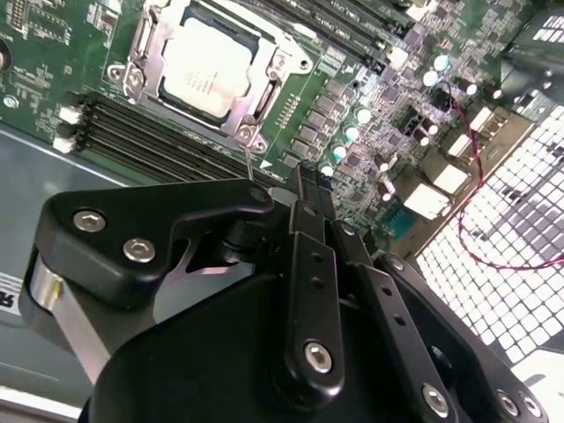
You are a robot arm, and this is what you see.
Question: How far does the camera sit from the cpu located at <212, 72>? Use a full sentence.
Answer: The picture puts the cpu located at <212, 72> at a depth of 0.193 m.

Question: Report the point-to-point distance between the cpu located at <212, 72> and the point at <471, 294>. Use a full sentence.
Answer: The cpu located at <212, 72> and the point at <471, 294> sit about 0.178 m from each other.

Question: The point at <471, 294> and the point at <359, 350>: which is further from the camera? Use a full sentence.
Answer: Between the point at <471, 294> and the point at <359, 350>, the greater distance from the camera belongs to the point at <471, 294>.

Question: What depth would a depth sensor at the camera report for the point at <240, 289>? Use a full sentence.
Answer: Looking through the camera, the point at <240, 289> is about 0.080 m away.

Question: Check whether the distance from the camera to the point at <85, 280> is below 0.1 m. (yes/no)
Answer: Yes.

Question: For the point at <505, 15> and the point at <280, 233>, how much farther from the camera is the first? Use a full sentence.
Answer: Compared with the point at <280, 233>, the point at <505, 15> is farther from the lens by 0.074 m.

